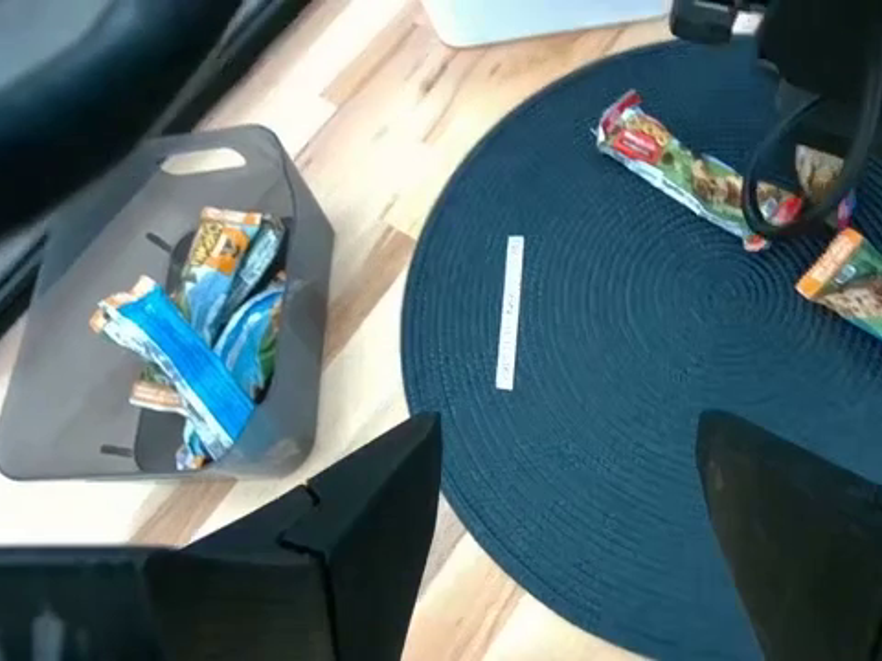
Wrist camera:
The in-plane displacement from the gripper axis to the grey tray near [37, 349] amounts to 27.0 centimeters to the left and 5.9 centimeters down.
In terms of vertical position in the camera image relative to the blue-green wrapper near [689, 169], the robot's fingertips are further down.
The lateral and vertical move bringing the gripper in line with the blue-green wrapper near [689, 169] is 9.0 centimeters to the right and 2.8 centimeters up.
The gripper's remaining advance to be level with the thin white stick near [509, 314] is 24.4 centimeters.
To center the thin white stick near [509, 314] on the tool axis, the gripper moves 1.6 centimeters to the left and 5.5 centimeters down.
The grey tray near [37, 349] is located 33.9 centimeters from the end effector's fingertips.
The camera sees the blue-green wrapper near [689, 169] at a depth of 35.1 centimeters.
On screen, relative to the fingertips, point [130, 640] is lower.
